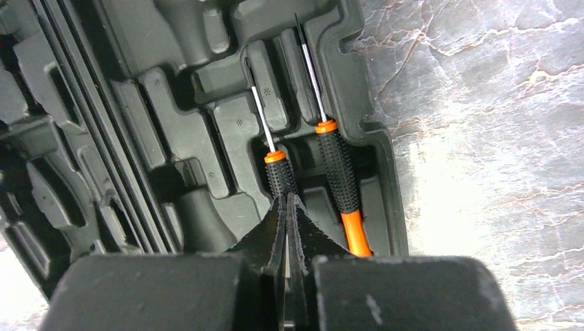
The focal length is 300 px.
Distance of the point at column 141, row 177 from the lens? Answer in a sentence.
It's 17.6 cm away.

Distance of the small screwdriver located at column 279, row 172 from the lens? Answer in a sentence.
It's 15.0 cm away.

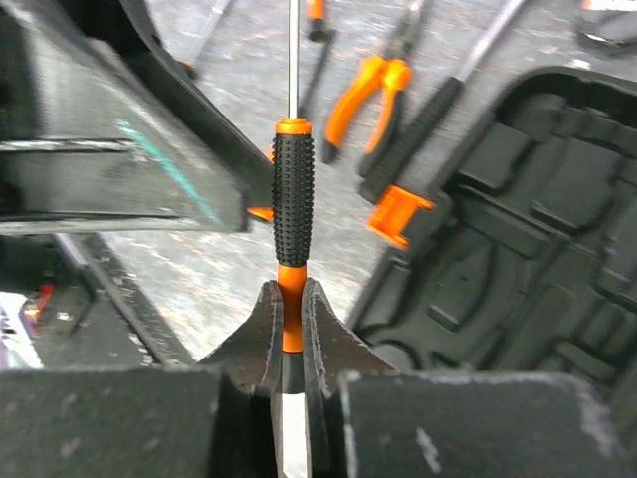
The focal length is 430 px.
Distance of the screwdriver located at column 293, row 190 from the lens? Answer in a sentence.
It's 12.8 cm away.

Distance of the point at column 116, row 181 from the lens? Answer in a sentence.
It's 12.1 cm away.

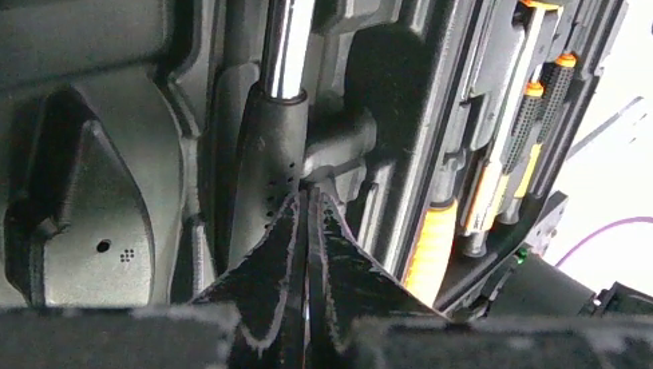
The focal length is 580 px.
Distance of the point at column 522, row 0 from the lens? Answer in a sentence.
It's 20.4 cm away.

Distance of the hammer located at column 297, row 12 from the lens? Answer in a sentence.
It's 12.3 cm away.

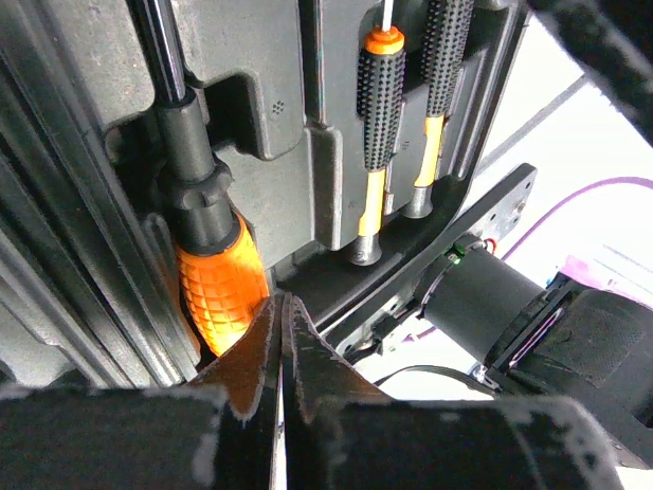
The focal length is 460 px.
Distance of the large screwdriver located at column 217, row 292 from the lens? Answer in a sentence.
It's 12.2 cm away.

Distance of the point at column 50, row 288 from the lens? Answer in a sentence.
It's 9.6 cm away.

